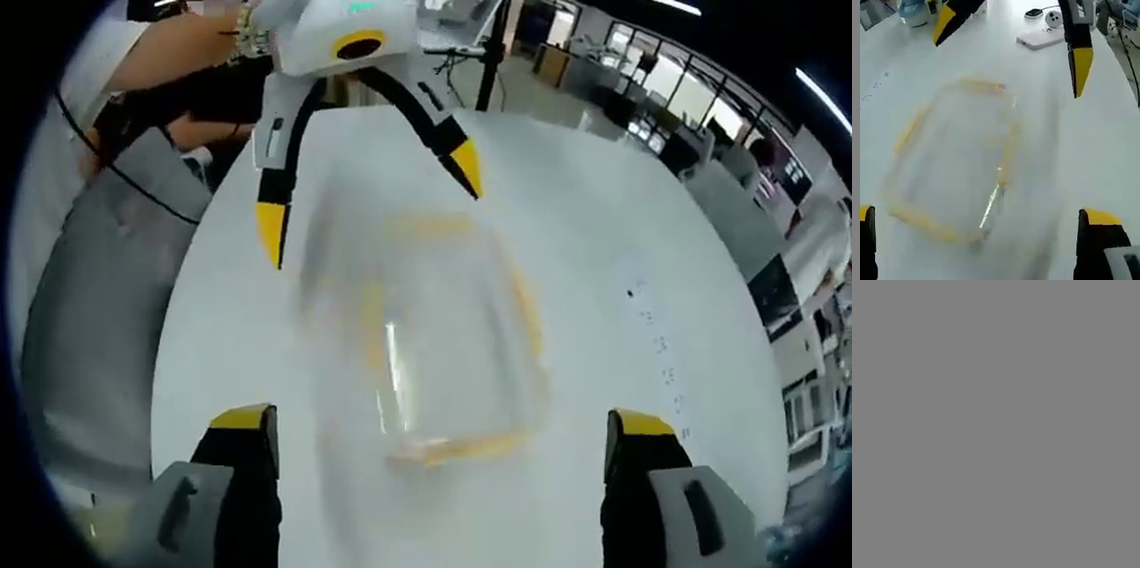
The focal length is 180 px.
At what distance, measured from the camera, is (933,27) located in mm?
523

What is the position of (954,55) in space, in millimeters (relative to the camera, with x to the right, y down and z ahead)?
(-107, -206, 386)

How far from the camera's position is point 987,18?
0.541m

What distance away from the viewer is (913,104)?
29.4cm

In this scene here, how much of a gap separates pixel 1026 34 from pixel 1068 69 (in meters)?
0.179

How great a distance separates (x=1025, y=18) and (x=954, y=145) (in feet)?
1.863

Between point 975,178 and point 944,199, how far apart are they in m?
0.048

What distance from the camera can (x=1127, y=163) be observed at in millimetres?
231

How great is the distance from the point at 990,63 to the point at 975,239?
33.3 centimetres

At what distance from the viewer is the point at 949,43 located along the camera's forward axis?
42.9cm

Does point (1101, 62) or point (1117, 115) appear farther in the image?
point (1101, 62)

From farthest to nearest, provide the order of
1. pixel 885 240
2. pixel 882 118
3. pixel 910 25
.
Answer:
pixel 910 25 > pixel 882 118 > pixel 885 240

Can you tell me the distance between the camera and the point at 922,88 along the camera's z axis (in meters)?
0.319

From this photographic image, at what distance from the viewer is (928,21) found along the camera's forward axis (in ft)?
1.814

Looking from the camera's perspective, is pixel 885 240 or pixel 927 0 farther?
pixel 927 0

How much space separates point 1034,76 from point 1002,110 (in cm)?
11.7

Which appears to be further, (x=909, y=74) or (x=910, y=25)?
(x=910, y=25)

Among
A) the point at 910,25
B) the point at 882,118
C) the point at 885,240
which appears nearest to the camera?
the point at 885,240

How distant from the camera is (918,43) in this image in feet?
1.450

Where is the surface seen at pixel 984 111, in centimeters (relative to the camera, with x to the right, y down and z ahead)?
(-2.4, -4.6, 28.3)

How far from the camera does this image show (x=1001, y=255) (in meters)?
0.169

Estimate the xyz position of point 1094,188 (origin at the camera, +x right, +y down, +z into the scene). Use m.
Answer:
(0.131, 0.067, 0.212)

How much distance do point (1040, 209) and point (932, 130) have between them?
0.195 meters
